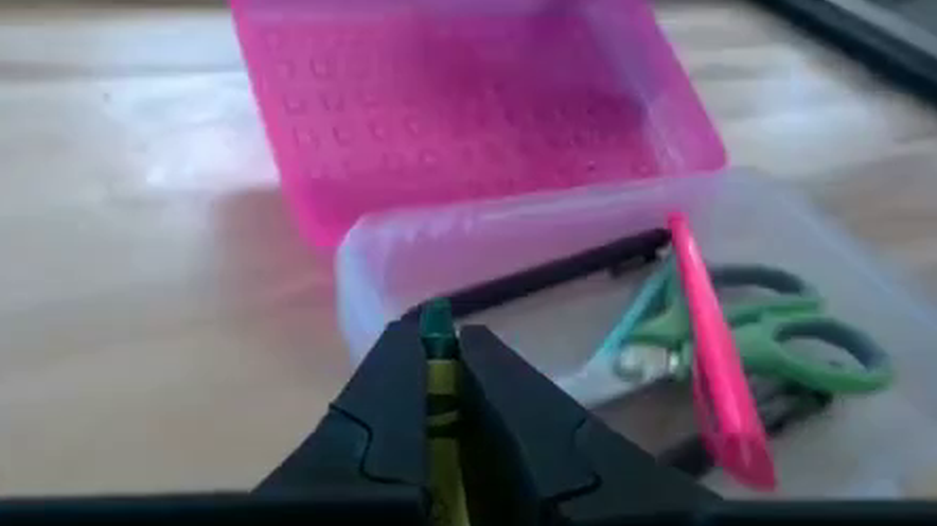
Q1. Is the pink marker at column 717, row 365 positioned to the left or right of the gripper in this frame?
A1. Right.

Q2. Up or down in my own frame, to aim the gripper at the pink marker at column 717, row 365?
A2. Go down.

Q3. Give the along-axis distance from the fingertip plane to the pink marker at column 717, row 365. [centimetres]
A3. 9.6 centimetres in the pointing direction.

